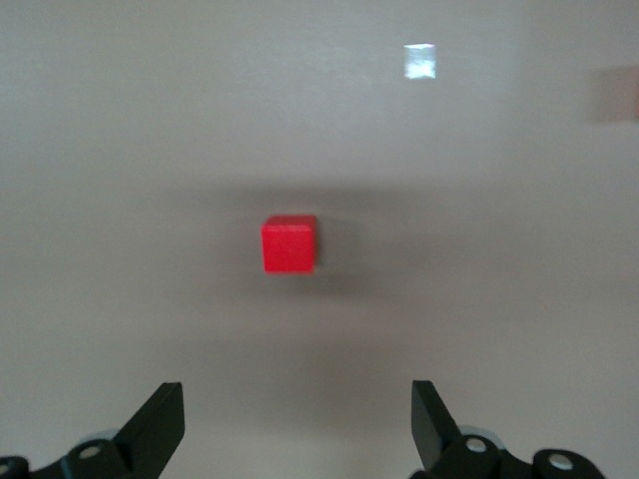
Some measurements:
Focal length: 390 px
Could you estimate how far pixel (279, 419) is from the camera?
48.1 centimeters
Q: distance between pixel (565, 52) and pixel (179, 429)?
42.3 centimeters
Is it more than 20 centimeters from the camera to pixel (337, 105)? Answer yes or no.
yes
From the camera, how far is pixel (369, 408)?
47.0 centimeters
